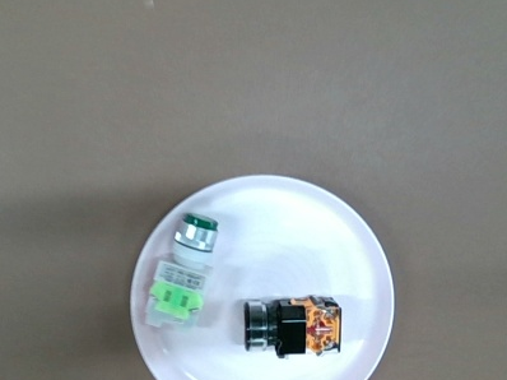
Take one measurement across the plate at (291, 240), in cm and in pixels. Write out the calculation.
Real size ≈ 18.6 cm
Edges: (130, 302), (392, 302)
Size in pixels = 392 − 130 = 262 px
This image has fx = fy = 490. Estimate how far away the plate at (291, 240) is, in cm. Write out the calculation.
Distance = focal length × real size / size in pixels = 490 × 18.6 / 262 = 34.8 cm
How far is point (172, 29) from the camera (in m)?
0.34
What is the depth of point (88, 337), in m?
0.37
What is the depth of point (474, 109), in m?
0.35
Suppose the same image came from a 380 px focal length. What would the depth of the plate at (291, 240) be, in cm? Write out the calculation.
Distance = focal length × real size / size in pixels = 380 × 18.6 / 262 = 27.0 cm
